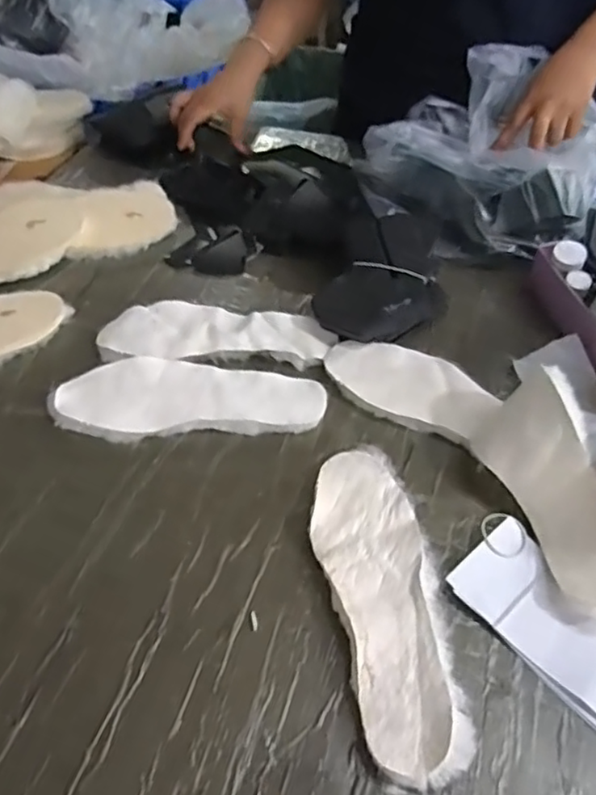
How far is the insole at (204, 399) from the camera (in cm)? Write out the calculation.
Edges: (47, 404), (326, 390)
True size ≈ 29.5 cm
Size in pixels = √((326 − 47)² + (404 − 390)²) = 279 px
Focal length ≈ 640 px
Depth = focal length × true size ÷ size in pixels = 640 × 29.5 ÷ 279 = 67.7 cm
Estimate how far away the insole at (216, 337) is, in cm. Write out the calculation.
Edges: (103, 328), (337, 340)
True size ≈ 27.1 cm
Size in pixels = √((337 − 103)² + (340 − 328)²) = 234 px
Depth = focal length × true size ÷ size in pixels = 640 × 27.1 ÷ 234 = 74.1 cm
